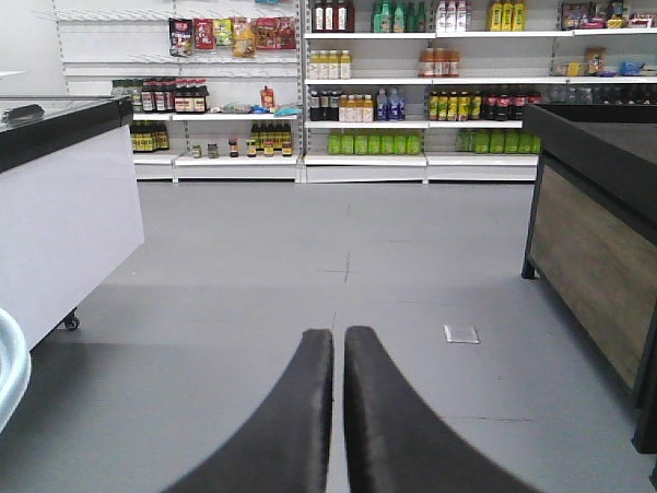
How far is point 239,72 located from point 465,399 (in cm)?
315.9

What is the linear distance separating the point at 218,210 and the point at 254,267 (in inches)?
36.61

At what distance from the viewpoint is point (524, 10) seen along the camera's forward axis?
358.5 cm

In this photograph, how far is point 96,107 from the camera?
1566 mm

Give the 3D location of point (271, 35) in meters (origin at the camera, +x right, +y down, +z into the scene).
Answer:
(-0.413, -1.530, 3.895)

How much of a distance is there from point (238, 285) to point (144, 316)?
41.2 cm

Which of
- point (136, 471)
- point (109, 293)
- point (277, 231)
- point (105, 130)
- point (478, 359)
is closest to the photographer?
point (136, 471)

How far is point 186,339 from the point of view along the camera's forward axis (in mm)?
1945

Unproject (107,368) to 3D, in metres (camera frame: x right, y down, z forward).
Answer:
(-0.715, 0.396, 1.782)

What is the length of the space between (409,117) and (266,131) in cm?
107.1

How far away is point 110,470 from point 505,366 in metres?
1.196

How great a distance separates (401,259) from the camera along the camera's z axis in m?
2.596

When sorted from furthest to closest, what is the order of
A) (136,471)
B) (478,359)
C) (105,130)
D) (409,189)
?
(409,189) → (478,359) → (105,130) → (136,471)

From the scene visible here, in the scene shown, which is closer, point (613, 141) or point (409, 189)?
point (613, 141)

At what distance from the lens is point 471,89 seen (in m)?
3.891

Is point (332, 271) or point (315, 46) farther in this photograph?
point (315, 46)

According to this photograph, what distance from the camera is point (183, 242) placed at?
9.295ft

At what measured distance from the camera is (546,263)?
2123 millimetres

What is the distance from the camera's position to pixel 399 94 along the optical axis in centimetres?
389.6

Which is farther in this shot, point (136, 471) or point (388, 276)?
point (388, 276)

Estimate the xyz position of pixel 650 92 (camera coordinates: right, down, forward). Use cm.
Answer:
(222.4, -106.6, 371.5)

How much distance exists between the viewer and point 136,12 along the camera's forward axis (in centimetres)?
389.9

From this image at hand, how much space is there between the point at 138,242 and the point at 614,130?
166.4cm
